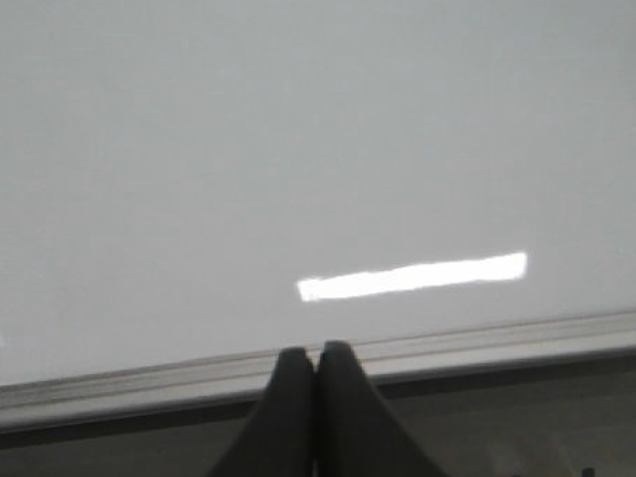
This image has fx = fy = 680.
| pixel (156, 49) range from camera | 348 millimeters |
| pixel (171, 106) camera range | 344 millimeters |
| Euclidean distance pixel (156, 49) to pixel (306, 232) | 124 millimeters |
| real distance pixel (171, 106) to pixel (497, 328) | 193 millimeters |
| camera range to pixel (497, 328) | 316 millimeters |
| pixel (405, 124) depth value | 332 millimeters |
| pixel (306, 232) z distance from camera | 330 millimeters |
